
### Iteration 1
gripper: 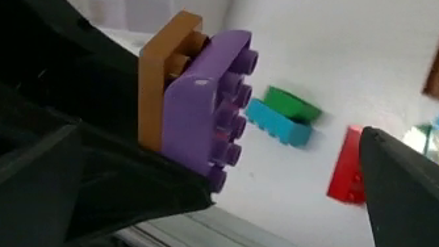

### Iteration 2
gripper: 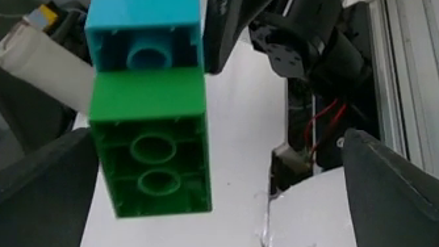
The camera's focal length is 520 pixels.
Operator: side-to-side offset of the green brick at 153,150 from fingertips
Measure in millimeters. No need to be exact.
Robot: 19 mm left.
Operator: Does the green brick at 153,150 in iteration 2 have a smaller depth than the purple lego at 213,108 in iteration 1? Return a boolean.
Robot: True
